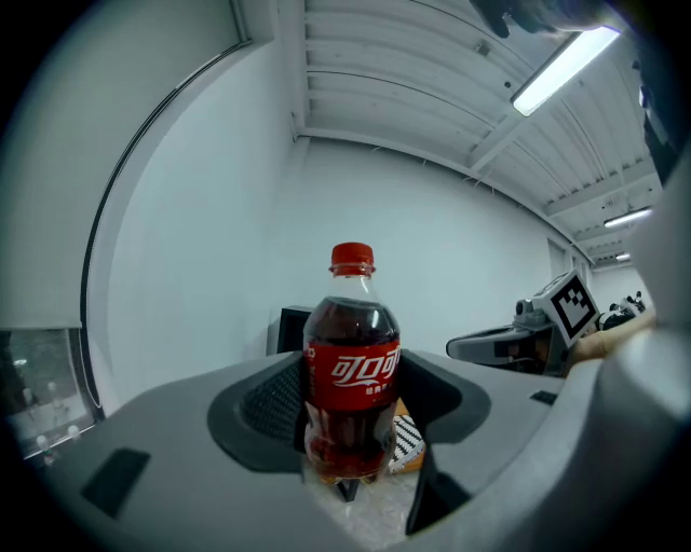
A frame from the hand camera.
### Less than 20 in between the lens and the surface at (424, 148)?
no

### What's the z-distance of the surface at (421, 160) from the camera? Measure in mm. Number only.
1575

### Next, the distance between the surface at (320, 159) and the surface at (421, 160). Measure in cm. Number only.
116

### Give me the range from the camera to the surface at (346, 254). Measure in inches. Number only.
4

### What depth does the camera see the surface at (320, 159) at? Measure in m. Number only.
1.44

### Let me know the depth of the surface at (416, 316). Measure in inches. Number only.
53

